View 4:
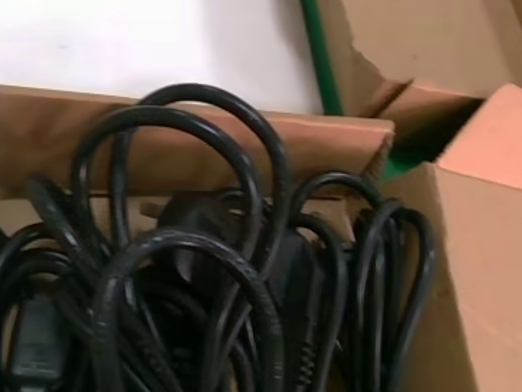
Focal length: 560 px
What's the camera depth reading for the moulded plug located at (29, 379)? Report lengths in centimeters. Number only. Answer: 19.1
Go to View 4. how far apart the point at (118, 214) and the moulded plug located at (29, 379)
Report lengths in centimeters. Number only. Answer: 6.7
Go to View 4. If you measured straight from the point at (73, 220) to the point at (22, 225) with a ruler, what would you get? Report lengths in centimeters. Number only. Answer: 5.5
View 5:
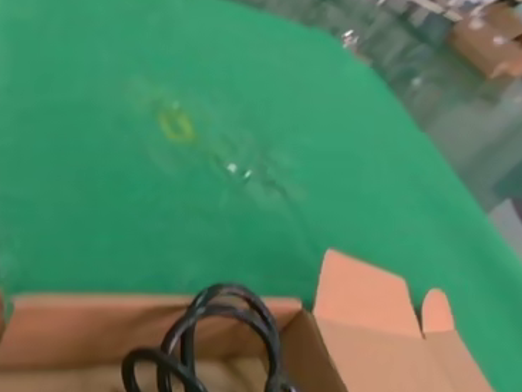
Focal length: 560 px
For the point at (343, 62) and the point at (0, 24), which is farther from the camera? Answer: point at (343, 62)
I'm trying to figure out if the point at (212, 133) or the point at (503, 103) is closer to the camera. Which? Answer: point at (212, 133)
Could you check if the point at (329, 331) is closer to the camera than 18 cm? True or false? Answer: False.
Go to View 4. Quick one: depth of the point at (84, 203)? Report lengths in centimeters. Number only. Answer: 19.8
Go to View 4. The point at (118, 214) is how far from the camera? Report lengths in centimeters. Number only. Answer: 20.5
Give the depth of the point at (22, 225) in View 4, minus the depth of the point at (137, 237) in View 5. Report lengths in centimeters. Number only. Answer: -14.8
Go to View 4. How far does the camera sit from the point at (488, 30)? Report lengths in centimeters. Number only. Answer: 40.3
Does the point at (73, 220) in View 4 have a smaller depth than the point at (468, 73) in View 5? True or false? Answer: True.
